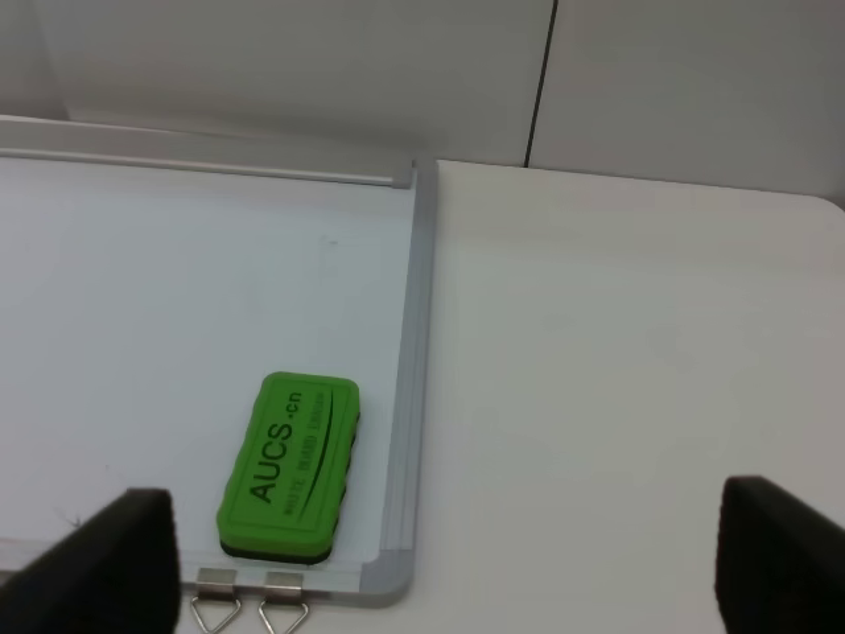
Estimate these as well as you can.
### Determine whether the eraser at pixel column 291, row 465 is within 5 in of the end-effector fingertips. Reply YES or NO.
NO

